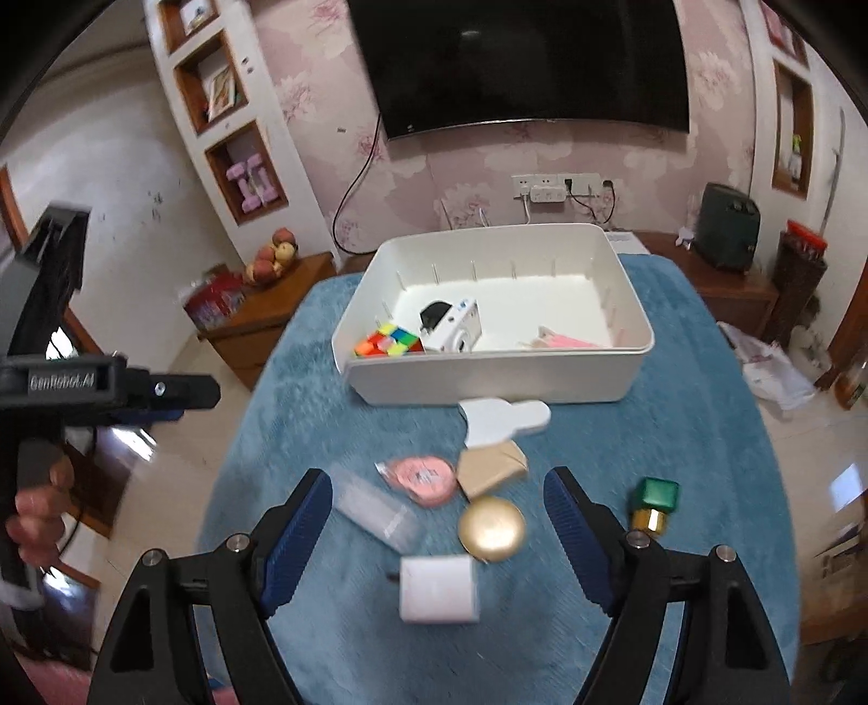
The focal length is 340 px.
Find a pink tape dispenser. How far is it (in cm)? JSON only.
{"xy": [420, 478], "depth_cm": 28.1}
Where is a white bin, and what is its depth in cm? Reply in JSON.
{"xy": [499, 379], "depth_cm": 29.9}
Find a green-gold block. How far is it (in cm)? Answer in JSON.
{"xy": [654, 501], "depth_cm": 20.2}
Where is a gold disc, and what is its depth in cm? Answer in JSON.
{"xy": [491, 526], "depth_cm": 24.0}
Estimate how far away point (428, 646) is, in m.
0.199
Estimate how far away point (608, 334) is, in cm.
35.9
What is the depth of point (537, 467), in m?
0.282
